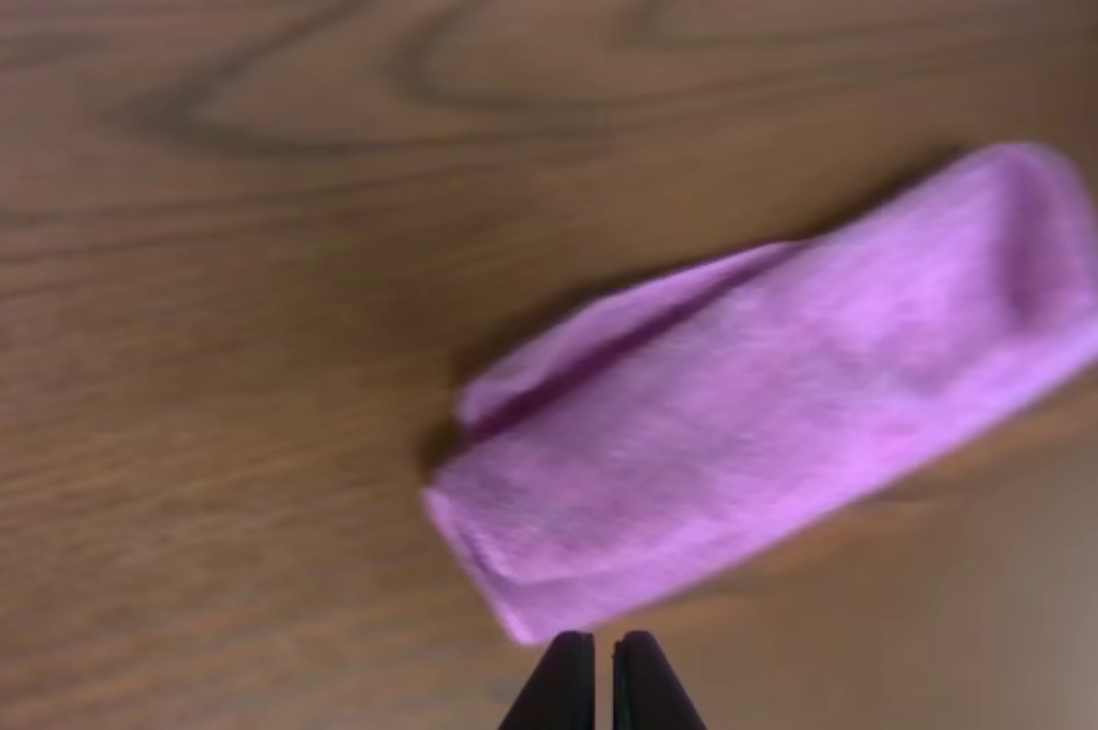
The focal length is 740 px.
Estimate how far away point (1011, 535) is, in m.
0.307
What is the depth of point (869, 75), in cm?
35.5
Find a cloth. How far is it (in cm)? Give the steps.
Position in the image: (765, 381)
Edges: (714, 262), (829, 507)
Apparent size = sqrt((829 - 714)^2 + (507 - 262)^2) = 271 px
Physical size ≈ 10.4 cm
Depth = focal length * physical size / apparent size = 740 * 10.4 / 271 = 28.4 cm
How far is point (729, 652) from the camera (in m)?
0.267
